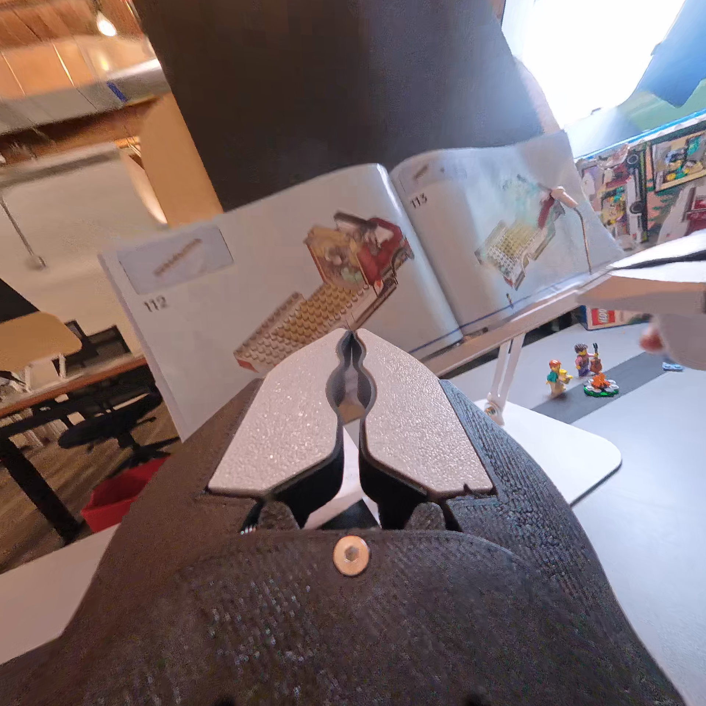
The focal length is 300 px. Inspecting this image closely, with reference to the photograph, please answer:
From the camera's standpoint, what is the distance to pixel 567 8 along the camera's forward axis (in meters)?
0.36

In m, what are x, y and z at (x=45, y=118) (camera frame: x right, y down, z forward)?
(-2.332, -1.774, 2.246)

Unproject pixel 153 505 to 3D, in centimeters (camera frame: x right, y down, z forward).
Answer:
(-4.1, 3.1, 6.0)

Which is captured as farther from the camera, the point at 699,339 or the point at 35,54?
the point at 35,54

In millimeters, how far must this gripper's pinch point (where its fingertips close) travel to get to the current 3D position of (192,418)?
105

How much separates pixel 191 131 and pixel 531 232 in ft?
0.84

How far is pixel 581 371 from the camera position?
1.304 feet

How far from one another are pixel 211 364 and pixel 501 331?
0.19 meters

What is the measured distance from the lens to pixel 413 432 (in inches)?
3.04

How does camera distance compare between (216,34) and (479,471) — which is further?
(216,34)

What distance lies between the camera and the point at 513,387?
42.4 cm

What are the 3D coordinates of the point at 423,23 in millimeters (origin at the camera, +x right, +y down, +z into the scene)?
(57, -263, 237)

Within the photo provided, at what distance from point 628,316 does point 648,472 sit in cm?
34.7

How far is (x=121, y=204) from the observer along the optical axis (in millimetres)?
3636

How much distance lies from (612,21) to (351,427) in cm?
65.0

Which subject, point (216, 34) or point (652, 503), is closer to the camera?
point (216, 34)

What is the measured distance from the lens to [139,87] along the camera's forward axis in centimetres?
226.9

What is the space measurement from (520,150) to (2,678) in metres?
0.63

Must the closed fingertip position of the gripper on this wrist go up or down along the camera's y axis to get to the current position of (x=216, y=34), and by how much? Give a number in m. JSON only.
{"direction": "up", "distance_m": 0.198}

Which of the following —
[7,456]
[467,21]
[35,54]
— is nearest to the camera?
[467,21]

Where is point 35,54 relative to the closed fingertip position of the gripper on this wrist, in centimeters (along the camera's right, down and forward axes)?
(-216.8, -203.3, 188.1)

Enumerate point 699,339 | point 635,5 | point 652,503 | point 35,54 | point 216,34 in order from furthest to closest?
point 35,54, point 635,5, point 652,503, point 216,34, point 699,339

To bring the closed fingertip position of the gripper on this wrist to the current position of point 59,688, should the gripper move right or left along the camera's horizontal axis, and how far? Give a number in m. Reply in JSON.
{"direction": "left", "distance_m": 0.039}

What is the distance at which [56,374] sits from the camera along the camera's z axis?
4.891 ft

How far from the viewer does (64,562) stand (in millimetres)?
373

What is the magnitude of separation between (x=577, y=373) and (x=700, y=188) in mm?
298

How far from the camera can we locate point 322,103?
205mm
